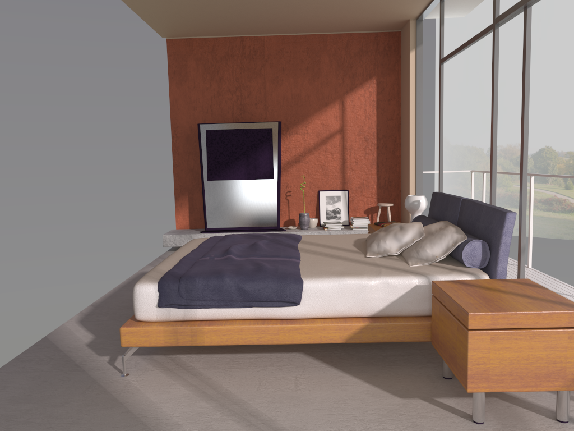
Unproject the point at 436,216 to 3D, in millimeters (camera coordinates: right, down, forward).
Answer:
(1340, 13, 4459)

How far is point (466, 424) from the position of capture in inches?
94.4

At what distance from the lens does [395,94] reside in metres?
7.46

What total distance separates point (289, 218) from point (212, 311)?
469cm

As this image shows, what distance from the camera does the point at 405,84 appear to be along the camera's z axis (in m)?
7.13

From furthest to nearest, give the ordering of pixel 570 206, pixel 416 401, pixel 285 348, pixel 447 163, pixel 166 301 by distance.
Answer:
pixel 447 163
pixel 570 206
pixel 285 348
pixel 166 301
pixel 416 401

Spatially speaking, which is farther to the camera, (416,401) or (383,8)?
(383,8)

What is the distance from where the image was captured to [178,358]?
3309 millimetres

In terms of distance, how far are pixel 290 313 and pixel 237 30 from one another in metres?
5.26

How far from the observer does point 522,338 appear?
2.31 metres

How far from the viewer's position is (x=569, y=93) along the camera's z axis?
20.4m

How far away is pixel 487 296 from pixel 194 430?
161 centimetres

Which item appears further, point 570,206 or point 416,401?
point 570,206

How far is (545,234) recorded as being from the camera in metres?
21.5

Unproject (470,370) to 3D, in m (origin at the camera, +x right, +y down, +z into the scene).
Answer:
(0.86, 0.73, 2.33)

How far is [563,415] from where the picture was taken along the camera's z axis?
93.7 inches

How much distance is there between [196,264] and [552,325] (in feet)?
7.12

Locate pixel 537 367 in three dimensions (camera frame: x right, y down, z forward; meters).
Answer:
(1.17, 0.71, 2.32)

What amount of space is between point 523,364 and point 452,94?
23.2m

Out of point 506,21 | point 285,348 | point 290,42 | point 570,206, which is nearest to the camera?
point 285,348

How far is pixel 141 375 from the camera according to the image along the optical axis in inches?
120

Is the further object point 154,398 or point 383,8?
point 383,8

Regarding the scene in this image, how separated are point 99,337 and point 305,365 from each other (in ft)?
5.39
